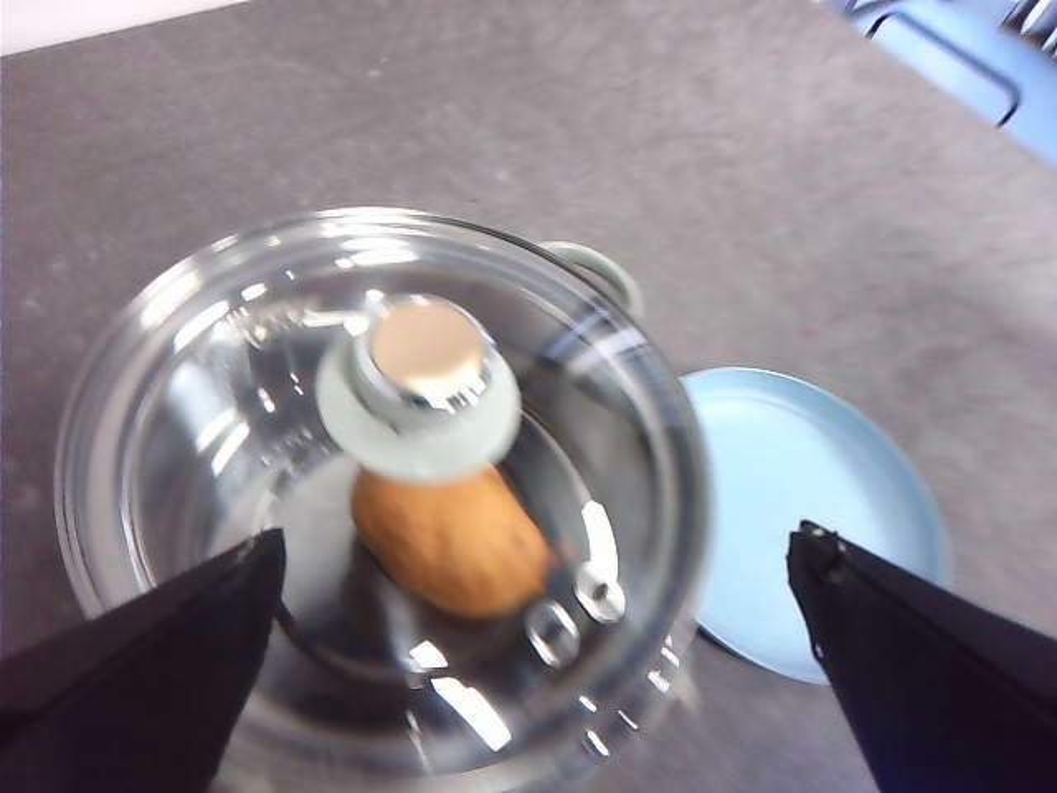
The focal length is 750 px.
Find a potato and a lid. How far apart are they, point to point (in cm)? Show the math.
Potato: at (456, 544), depth ≈ 31.1 cm
Lid: at (195, 445), depth ≈ 30.9 cm
Difference in the image plane ≈ 11.5 cm
Depth difference = 31.1 - 30.9 = 0.2 cm
Distance = √(difference in the image plane² + depth difference²) = √(11.5² + 0.2²) = 11.5 cm
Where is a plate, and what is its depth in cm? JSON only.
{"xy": [795, 453], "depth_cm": 49.7}
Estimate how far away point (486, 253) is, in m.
0.367
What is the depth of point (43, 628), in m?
0.356
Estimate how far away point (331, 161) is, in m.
0.569
